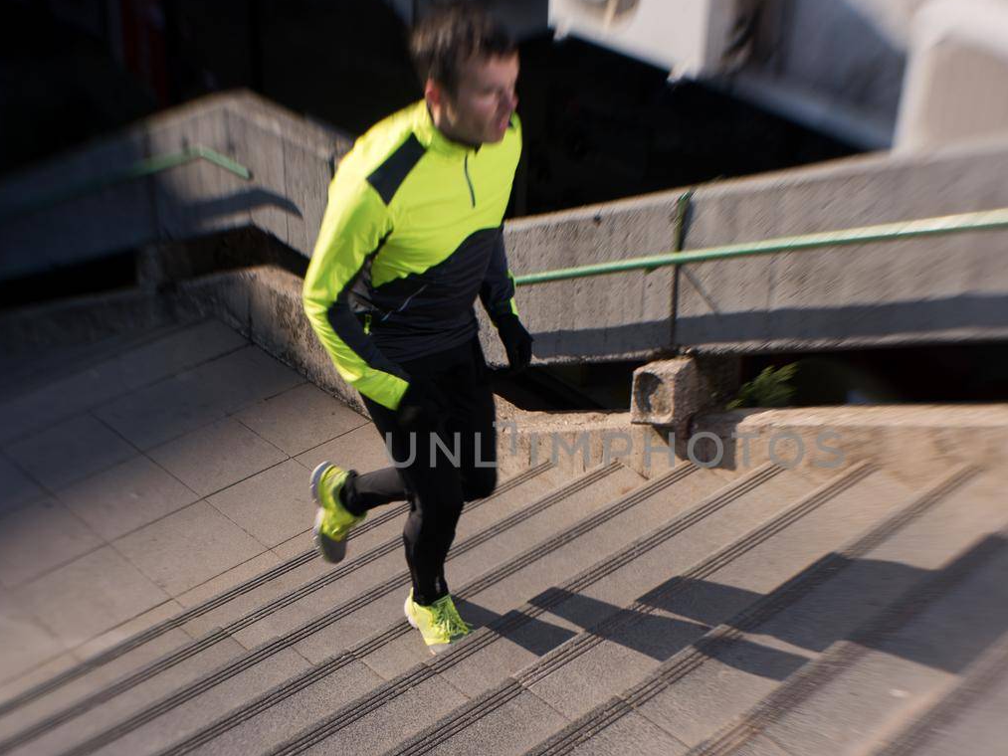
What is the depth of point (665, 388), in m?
4.70
